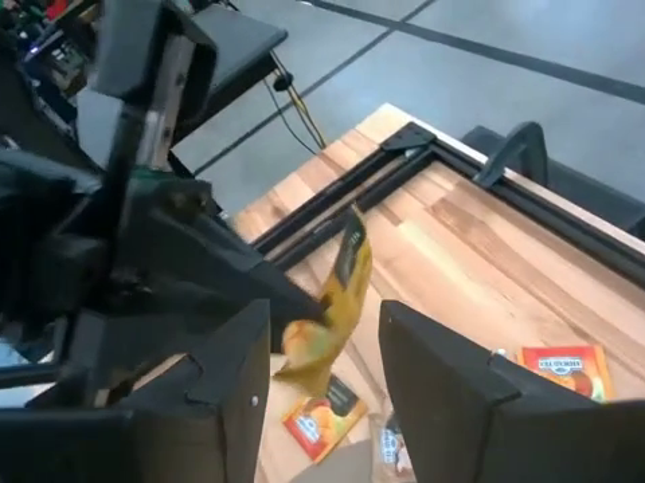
Operator: At what distance from the camera does the spot at column 260, row 94 appear? (Unit: centimetres) Answer in JSON.
Robot: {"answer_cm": 290}
Operator: What's the distance to the spot at column 312, row 126 from the camera position? (Unit: centimetres) Answer in JSON.
Robot: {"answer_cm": 120}
Operator: How far into the scene is the spot at column 528, row 44, counting from the camera? (Unit: centimetres) Answer in JSON.
Robot: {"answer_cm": 206}
Operator: Depth-wise, the spot at column 269, row 203 or the spot at column 493, row 94: which comes first? Answer in JSON.
Robot: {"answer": "spot at column 269, row 203"}
Operator: the spot at column 372, row 222 vs the spot at column 34, row 117, which is further away
Answer in JSON.
Robot: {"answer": "spot at column 372, row 222"}
Operator: Estimate the real-world distance between the spot at column 528, row 44 and the spot at column 269, row 203. (Unit: centimetres) Answer in JSON.
Robot: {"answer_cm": 189}
